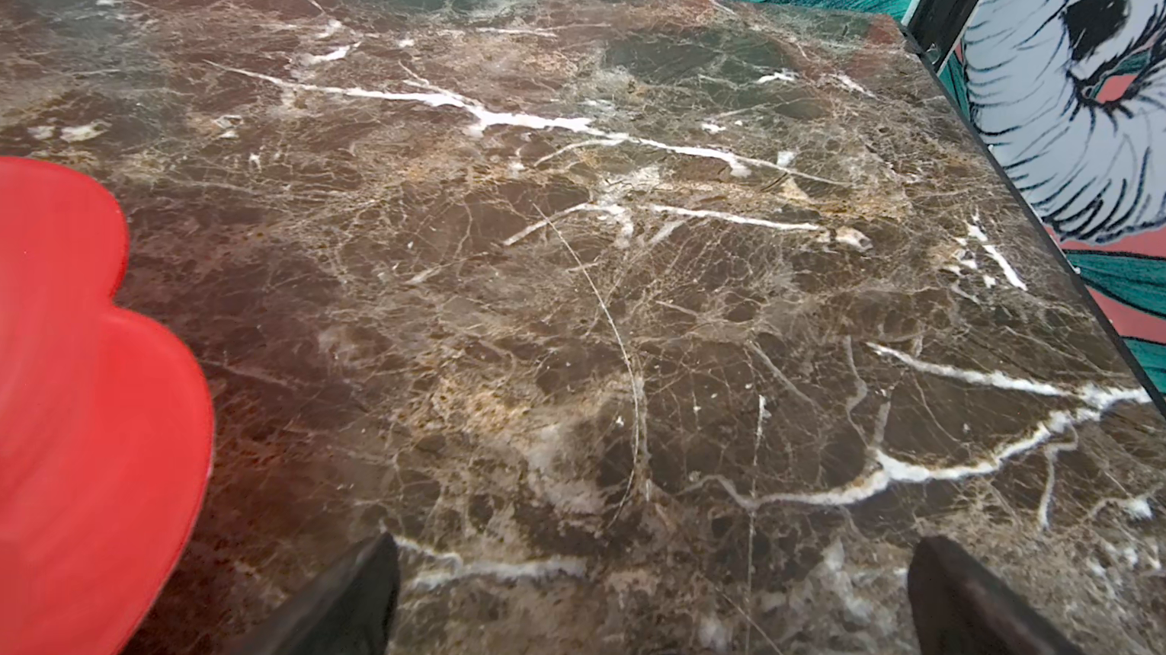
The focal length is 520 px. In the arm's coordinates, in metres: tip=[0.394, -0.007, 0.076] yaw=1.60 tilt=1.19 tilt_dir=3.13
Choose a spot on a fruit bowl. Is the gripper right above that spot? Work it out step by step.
Fruit bowl: at (69, 425)
Going straight down, the gripper lands at: (619, 623)
Offset right in the image ≈ -0.143 m
Offset up in the image ≈ 0.033 m
Image right, in the arm's axes = (cos(yaw), sin(yaw)) = (cos(1.60), sin(1.60)) = (-0.029, 1.000)
Image up, in the arm's axes = (-sin(yaw), cos(yaw)) = (-1.000, -0.029)
Move = offset right · image right + offset up · image up = -0.143 · (-0.029, 1.000) + 0.033 · (-1.000, -0.029) = (-0.029, -0.144) m
Target = tip + move = (0.394, -0.007) + (-0.029, -0.144) = (0.365, -0.151) m
Distance to move = √((-0.029)² + (-0.144)²) = 0.147 m
Lined up (within 0.02 m)? 0.147 ≥ 0.02, so no
